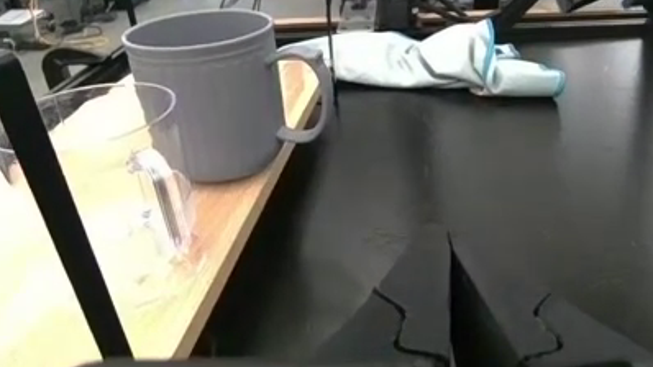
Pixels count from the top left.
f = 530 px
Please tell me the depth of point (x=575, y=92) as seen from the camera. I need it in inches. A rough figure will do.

20

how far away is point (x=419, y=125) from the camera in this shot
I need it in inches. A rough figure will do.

19

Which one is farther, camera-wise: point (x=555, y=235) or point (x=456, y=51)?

point (x=456, y=51)

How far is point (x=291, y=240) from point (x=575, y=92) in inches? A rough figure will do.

14

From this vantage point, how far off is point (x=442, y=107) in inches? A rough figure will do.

21

